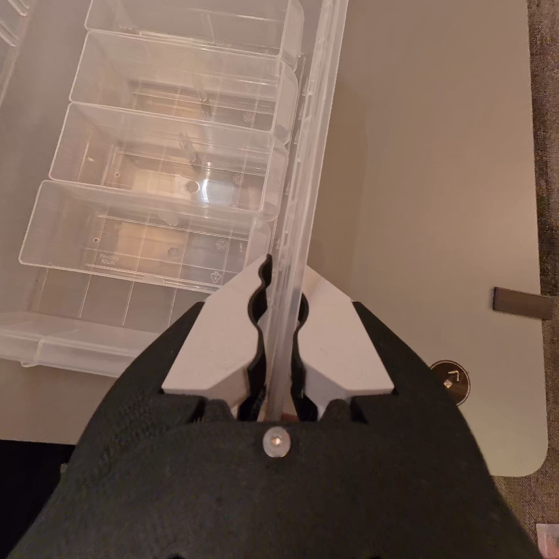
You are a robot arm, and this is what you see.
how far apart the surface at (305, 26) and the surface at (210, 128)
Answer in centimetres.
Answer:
13.9 centimetres
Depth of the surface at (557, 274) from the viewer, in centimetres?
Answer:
87.9 centimetres
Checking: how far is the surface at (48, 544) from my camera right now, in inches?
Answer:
1.5 inches
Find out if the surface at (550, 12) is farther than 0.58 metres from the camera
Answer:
Yes
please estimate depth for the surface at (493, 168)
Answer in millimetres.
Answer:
200 millimetres
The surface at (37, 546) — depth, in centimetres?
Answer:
3.9 centimetres
